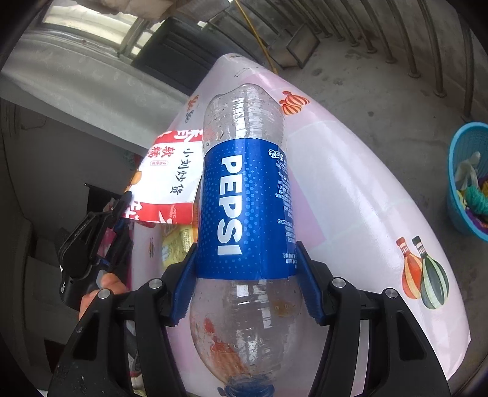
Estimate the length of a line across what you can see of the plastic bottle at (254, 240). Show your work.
Actual size ≈ 5.4 cm
Opposite edges: (198, 238), (294, 242)
Size in pixels = √((294 - 198)² + (242 - 238)²) = 96 px
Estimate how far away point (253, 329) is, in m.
0.083
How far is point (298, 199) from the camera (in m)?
0.148
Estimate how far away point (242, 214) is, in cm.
9.5
